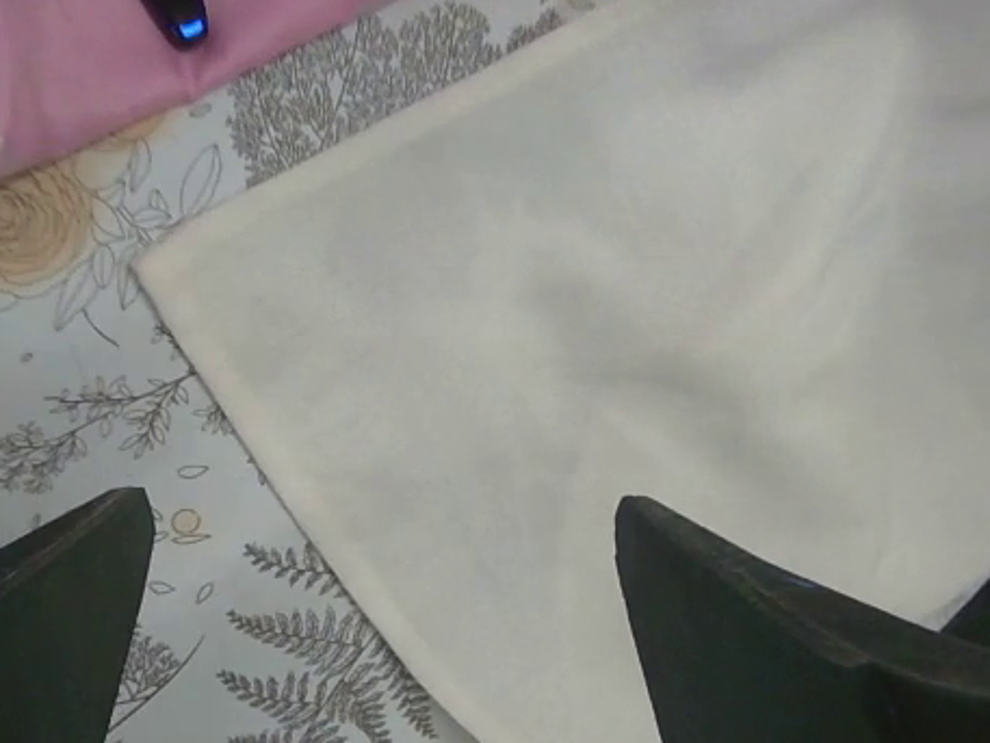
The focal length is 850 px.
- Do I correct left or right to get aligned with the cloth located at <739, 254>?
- Right.
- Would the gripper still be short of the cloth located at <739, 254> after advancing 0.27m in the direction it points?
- No.
